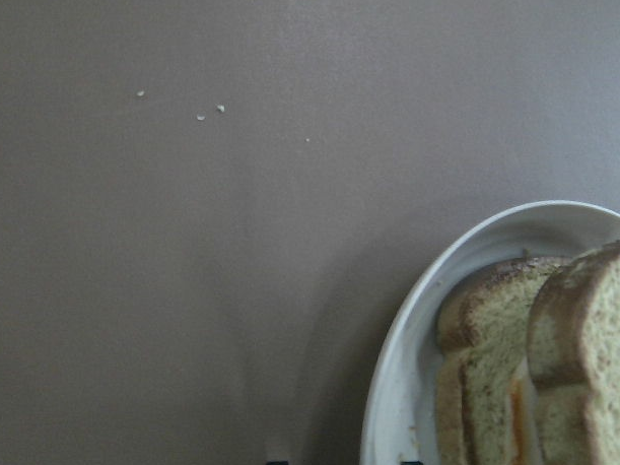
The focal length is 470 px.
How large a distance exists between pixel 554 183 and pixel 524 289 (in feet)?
0.25

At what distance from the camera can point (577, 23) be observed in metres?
0.26

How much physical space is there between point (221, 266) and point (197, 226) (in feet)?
0.05

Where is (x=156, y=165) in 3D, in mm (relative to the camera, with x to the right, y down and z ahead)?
(-54, -23, 166)

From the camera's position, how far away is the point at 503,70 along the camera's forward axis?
0.23 meters

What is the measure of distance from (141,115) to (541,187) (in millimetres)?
181

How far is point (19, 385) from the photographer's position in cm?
13.9

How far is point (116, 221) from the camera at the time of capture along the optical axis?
0.516 ft

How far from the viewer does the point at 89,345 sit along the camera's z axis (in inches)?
5.81

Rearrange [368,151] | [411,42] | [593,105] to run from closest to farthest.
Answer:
[368,151], [411,42], [593,105]

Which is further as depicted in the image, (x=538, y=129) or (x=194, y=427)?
(x=538, y=129)

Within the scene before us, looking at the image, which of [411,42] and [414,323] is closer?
[414,323]

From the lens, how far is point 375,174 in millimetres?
196

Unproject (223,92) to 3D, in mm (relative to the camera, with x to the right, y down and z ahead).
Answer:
(-33, -53, 180)

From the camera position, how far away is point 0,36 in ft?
0.51

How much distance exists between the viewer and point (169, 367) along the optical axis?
154 millimetres

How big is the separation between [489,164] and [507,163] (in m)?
0.01

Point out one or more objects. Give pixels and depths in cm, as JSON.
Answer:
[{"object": "slices", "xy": [513, 424], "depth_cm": 16.1}]
